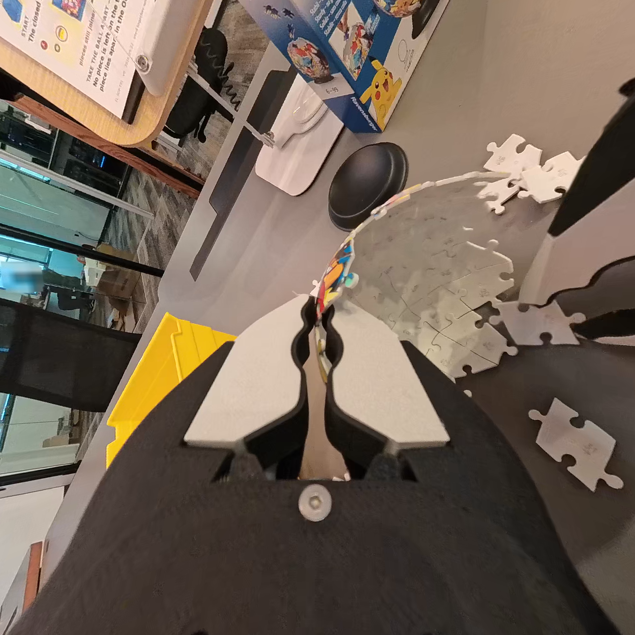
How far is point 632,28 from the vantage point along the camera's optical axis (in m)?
0.155

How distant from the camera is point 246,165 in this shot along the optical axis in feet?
1.516

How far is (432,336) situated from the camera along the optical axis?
192mm

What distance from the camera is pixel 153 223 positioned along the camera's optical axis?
3.489 meters

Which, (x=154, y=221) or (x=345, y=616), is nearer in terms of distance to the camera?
(x=345, y=616)

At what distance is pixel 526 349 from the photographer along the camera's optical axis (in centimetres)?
16.0

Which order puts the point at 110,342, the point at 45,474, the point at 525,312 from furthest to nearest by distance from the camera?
the point at 45,474
the point at 110,342
the point at 525,312

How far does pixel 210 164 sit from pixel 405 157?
276.9 centimetres

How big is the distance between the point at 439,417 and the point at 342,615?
4.5 centimetres

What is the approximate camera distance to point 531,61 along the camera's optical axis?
188mm

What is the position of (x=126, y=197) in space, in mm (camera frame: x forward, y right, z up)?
(4866, -3494, 2184)

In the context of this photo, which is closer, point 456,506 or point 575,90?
point 456,506

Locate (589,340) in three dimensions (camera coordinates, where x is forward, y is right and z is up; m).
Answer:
(0.142, 0.145, -0.012)

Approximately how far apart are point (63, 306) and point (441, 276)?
599.0 centimetres

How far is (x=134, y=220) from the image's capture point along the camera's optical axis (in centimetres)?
425.2

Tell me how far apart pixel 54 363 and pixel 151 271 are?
86.2 cm

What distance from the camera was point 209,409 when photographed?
0.070 m

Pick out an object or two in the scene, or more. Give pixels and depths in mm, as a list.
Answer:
- blue puzzle box [343,51]: 210 mm
- half-built puzzle ball [429,275]: 185 mm
- grey table [549,68]: 179 mm
- yellow bin [154,371]: 336 mm
- black dome stand [367,185]: 251 mm
